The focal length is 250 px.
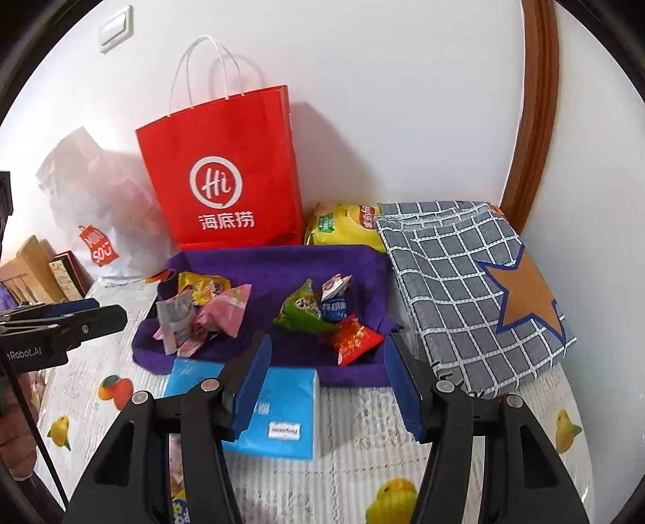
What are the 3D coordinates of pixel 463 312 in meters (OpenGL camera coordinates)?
(0.176, -0.050, -0.286)

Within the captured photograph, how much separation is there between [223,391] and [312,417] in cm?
13.7

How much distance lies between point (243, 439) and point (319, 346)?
14.8 cm

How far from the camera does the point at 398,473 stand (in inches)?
7.00

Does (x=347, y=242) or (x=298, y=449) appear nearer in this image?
(x=298, y=449)

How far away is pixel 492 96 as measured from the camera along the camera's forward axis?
0.30 m

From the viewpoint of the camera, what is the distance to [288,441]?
16.5 centimetres

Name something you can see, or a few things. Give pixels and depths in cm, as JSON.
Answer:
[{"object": "yellow crisp bag", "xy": [343, 225], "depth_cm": 40.5}, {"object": "fruit-printed tablecloth", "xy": [363, 427], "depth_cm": 21.9}, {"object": "brown star", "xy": [528, 292], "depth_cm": 28.8}, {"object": "light blue tissue pack", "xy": [278, 411], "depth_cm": 18.2}]

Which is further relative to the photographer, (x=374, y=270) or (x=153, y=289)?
(x=153, y=289)

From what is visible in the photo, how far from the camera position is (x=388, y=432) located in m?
0.21

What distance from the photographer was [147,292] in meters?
0.36

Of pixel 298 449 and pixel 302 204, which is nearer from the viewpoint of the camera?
pixel 298 449

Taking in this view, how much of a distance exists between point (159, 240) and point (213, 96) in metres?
0.27

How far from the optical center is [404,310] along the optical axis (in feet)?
1.08

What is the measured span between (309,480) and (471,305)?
0.950 ft

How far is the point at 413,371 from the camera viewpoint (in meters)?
0.08

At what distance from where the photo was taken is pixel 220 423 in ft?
0.20

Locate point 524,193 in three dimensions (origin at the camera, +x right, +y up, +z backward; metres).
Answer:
(0.428, 0.177, -0.394)
